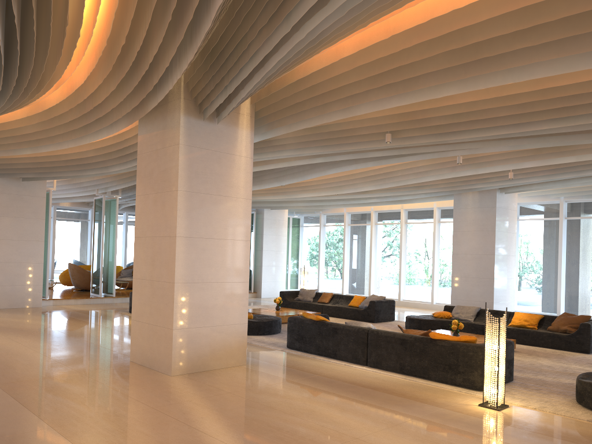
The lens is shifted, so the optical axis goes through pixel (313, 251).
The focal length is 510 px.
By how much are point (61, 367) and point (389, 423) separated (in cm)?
472

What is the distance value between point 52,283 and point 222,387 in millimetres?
18292

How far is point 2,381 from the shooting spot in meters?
6.31

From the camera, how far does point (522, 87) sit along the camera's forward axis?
6.51 m

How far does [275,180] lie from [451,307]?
17.9 ft

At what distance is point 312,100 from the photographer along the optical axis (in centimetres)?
688

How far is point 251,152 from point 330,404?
3945 mm

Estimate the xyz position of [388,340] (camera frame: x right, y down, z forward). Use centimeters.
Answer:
(110, 130, 752)

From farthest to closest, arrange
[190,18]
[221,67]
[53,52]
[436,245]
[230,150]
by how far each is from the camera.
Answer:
[436,245] > [230,150] > [53,52] > [221,67] > [190,18]

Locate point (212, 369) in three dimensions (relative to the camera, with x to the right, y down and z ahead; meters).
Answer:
(-1.45, 1.69, 7.32)

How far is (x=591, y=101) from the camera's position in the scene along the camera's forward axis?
630 centimetres

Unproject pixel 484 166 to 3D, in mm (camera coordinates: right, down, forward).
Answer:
(3455, -1725, 10359)

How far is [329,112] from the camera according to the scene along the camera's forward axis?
697 cm

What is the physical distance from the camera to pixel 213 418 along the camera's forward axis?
203 inches

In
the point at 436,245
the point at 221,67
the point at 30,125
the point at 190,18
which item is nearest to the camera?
the point at 190,18

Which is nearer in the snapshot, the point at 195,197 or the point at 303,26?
the point at 303,26

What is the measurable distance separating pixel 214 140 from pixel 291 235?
14.6 metres

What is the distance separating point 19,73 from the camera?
680 cm

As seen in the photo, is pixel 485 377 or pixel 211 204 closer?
pixel 485 377

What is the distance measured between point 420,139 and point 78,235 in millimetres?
19011

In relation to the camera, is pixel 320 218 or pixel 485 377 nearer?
pixel 485 377

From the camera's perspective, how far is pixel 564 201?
14.6 meters

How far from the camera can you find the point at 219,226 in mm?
7377
